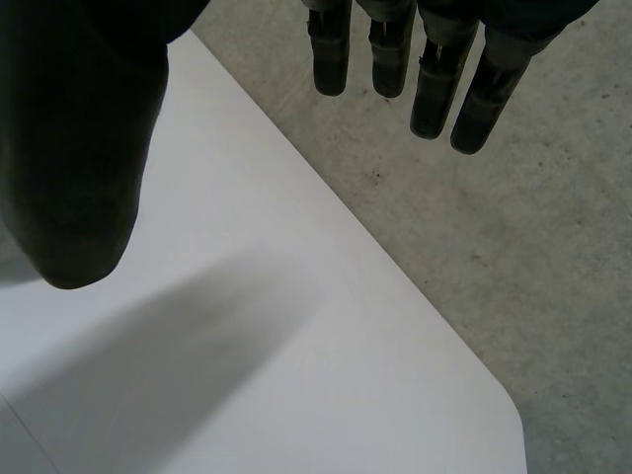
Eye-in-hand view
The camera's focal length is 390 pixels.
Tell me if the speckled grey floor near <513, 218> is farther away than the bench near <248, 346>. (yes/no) yes
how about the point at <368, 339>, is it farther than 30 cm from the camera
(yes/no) yes
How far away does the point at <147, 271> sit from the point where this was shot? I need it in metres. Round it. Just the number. 0.31
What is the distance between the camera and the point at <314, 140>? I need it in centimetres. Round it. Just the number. 67
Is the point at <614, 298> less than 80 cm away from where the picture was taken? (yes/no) yes
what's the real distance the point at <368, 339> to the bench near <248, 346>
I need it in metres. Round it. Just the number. 0.19
